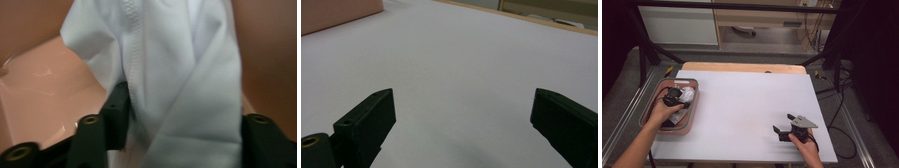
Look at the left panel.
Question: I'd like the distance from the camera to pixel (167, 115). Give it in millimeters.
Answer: Its depth is about 70mm.

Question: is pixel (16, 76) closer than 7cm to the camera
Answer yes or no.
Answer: No

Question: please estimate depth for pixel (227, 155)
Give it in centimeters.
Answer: 6.1cm, roughly.

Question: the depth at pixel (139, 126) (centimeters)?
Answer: The depth is 7.7cm.

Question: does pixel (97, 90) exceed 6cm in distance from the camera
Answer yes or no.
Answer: Yes

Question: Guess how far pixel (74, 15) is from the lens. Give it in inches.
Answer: The camera is 2.8in from pixel (74, 15).

